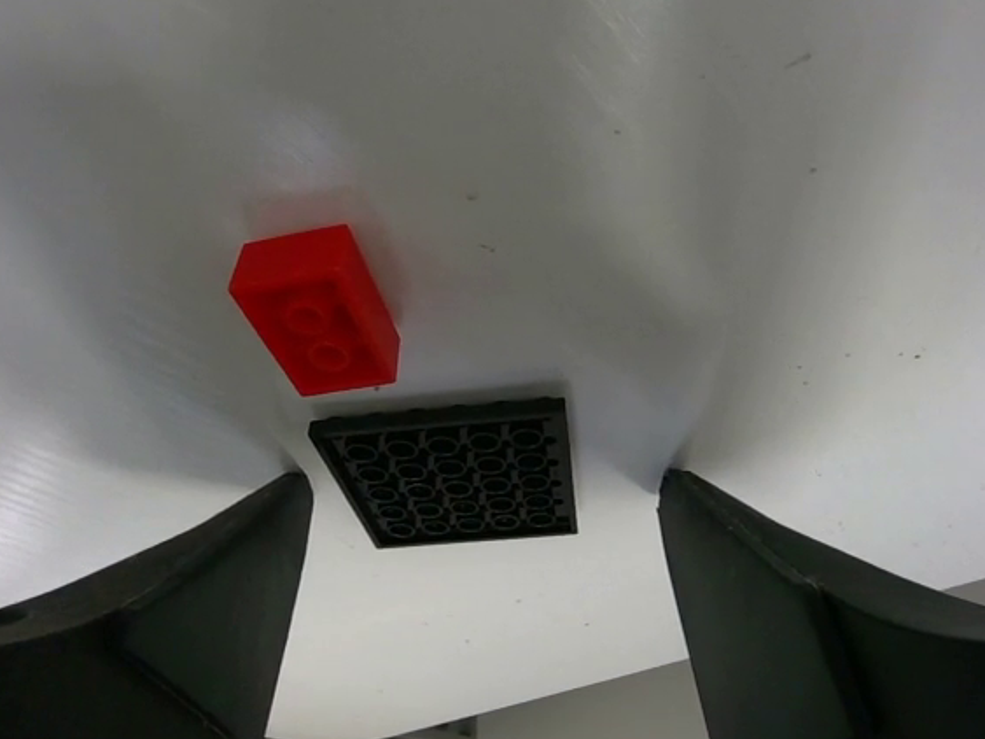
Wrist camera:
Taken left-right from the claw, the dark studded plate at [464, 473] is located 0.003 m left.
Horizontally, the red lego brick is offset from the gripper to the left.
